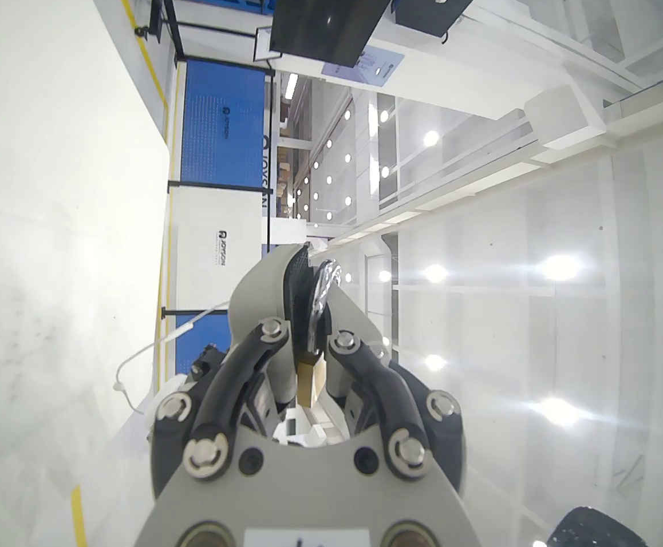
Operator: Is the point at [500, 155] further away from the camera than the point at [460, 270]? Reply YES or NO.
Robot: NO
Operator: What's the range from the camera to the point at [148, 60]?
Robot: That's 6.9 ft.
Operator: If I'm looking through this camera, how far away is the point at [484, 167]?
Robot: About 17.6 ft from the camera.
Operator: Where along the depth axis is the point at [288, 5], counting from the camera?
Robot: Roughly 6.3 ft from the viewpoint.
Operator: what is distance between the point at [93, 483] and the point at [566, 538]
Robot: About 8.7 ft apart.
